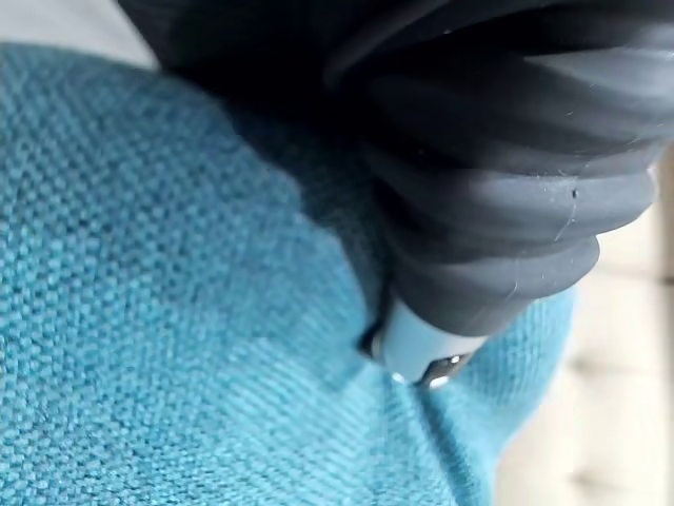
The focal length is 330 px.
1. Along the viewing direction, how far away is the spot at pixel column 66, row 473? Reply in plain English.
Looking through the camera, the spot at pixel column 66, row 473 is about 7 cm away.
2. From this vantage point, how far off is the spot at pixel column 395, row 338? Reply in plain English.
Seen from the camera, the spot at pixel column 395, row 338 lies at a depth of 8 cm.
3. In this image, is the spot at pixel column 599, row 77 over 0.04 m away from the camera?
yes
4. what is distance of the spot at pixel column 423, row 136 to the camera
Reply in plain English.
The spot at pixel column 423, row 136 is at a depth of 7 cm.
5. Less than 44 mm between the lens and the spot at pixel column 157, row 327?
no
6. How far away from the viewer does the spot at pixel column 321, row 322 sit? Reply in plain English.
The spot at pixel column 321, row 322 sits 10 cm from the camera.
